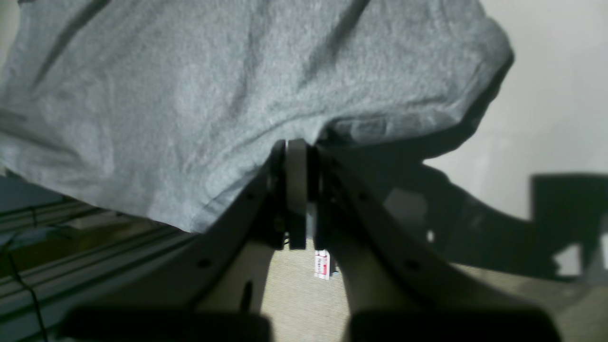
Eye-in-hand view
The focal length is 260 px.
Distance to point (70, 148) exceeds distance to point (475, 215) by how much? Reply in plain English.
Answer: My estimate is 17.2 cm.
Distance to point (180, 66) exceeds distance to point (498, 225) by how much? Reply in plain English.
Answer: My estimate is 7.8 cm.
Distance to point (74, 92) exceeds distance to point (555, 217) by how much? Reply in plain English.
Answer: My estimate is 17.0 cm.
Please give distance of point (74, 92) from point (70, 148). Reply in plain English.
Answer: 7.2 cm or so.
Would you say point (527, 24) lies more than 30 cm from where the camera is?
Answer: Nope.
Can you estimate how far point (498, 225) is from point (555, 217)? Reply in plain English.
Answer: Straight line: 2.8 cm.
